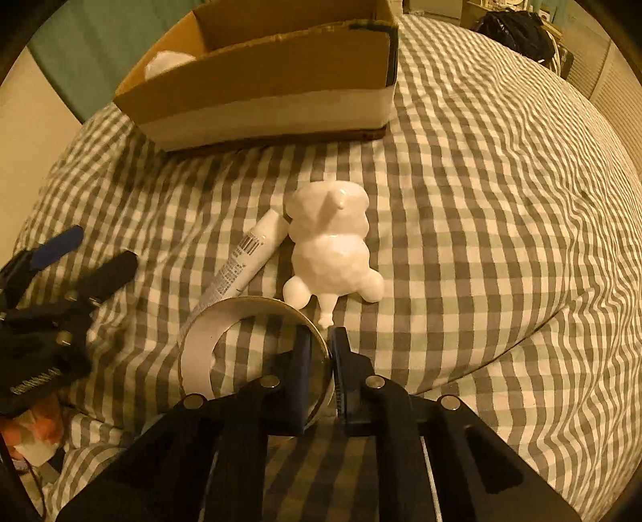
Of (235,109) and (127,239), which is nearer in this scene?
(235,109)

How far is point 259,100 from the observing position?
0.455 ft

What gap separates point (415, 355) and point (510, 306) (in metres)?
0.07

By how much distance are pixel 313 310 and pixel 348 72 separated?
146mm

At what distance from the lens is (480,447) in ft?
0.15

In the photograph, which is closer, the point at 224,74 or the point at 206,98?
the point at 224,74

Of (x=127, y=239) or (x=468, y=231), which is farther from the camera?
(x=127, y=239)

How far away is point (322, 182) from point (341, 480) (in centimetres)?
14.5

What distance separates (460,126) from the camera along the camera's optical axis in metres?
0.17

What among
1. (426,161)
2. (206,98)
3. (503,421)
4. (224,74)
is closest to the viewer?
(503,421)

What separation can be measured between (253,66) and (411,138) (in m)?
0.13

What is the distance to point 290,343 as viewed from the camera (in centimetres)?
13.7

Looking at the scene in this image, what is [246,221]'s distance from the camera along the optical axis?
0.17m

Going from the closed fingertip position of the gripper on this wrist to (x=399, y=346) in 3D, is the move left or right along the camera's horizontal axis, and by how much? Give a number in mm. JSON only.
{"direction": "right", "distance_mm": 42}

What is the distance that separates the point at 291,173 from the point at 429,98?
159 millimetres

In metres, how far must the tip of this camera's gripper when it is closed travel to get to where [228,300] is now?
0.06

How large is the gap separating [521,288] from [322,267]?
0.12 metres

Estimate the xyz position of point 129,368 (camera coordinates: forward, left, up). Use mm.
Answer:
(125, 135, -69)

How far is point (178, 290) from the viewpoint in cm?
15.8

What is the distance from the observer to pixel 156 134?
6.40 inches

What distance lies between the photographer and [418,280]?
13.5 centimetres

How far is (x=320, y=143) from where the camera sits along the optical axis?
0.19m

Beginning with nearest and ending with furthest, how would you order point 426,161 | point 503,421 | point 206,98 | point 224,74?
1. point 503,421
2. point 224,74
3. point 206,98
4. point 426,161

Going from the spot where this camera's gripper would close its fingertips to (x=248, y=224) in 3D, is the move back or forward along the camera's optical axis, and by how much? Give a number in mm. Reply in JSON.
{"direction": "forward", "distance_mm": 35}

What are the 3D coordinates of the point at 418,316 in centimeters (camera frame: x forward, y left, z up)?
(12.8, -5.4, -2.6)

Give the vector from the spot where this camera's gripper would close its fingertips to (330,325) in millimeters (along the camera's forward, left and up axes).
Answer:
(5, -4, 6)

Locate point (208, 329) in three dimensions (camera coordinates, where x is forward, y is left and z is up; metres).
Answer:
(0.137, 0.068, -0.037)
